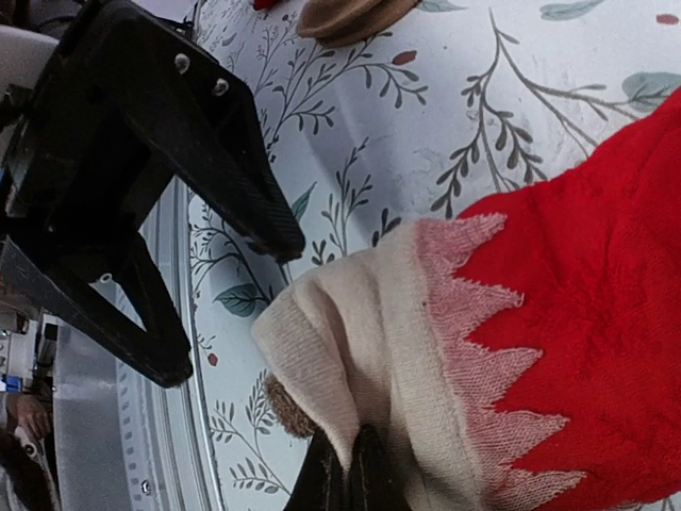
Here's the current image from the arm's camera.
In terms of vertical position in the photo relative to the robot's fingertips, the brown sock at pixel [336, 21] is further up.
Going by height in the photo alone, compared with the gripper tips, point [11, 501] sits lower.
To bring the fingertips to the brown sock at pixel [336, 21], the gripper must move 0.3cm to the left, 12.2cm up and 11.2cm forward.
